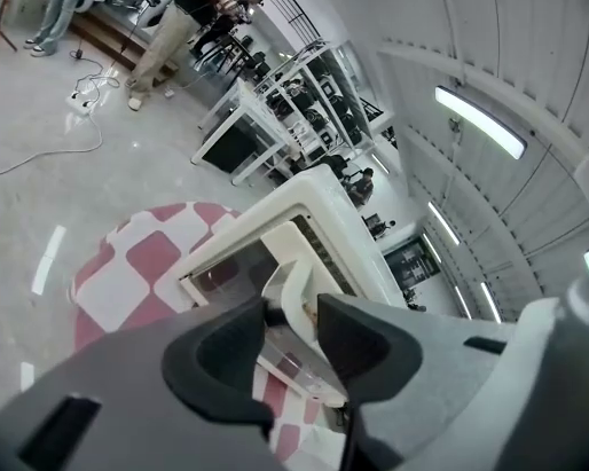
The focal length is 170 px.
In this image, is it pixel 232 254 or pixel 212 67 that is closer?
pixel 232 254

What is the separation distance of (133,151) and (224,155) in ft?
2.74

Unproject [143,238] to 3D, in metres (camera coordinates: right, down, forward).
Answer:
(-0.244, 0.013, 0.228)

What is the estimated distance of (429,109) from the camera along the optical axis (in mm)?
2025

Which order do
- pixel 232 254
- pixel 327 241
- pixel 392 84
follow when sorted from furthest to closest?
pixel 392 84
pixel 232 254
pixel 327 241

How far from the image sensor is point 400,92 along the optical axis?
236.0 cm

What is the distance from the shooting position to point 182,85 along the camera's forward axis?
1.70 metres

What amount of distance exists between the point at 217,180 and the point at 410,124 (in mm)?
4054

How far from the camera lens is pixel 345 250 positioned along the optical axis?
145 mm

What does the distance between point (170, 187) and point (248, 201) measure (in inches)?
34.48

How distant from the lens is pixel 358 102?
82.18 inches

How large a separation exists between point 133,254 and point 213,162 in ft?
5.46

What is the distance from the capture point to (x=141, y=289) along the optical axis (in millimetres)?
198

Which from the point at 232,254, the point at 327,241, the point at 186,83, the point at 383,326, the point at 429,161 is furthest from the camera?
the point at 429,161

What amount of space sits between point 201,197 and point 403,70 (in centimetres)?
354.7

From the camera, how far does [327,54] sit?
58.94 inches

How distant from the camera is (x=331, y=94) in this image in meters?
1.95

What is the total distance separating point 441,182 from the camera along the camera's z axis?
10.439 ft

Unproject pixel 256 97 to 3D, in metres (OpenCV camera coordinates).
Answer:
(-0.393, -1.402, 1.413)

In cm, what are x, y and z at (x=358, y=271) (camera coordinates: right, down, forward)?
(5.7, 3.3, 15.1)

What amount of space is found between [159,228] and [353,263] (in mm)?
311

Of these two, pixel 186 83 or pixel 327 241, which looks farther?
pixel 186 83
